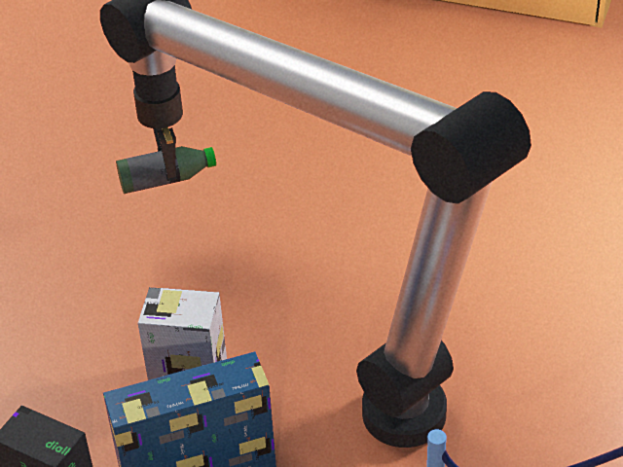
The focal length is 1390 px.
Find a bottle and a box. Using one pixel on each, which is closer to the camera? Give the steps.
Bottle: at (156, 170), depth ≈ 204.5 cm
Box: at (180, 331), depth ≈ 183.0 cm
Compare the depths: 183.0 < 204.5
Answer: box
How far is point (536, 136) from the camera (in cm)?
232.4
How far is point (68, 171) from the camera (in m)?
2.301
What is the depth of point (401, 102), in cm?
152.1
